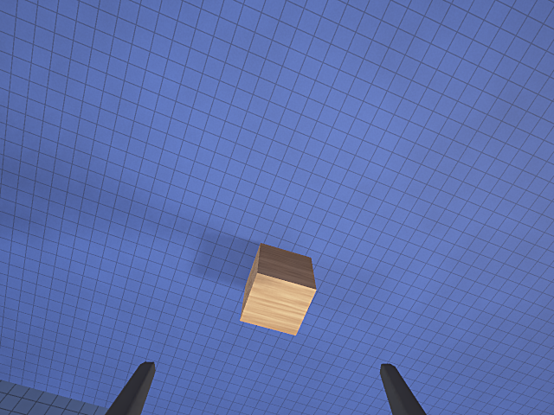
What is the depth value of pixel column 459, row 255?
19.8 cm
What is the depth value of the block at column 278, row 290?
17.0 cm
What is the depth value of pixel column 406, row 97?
16.5 cm
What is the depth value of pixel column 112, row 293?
21.0 cm
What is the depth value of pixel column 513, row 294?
20.8 cm
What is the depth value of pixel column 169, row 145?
17.5 cm
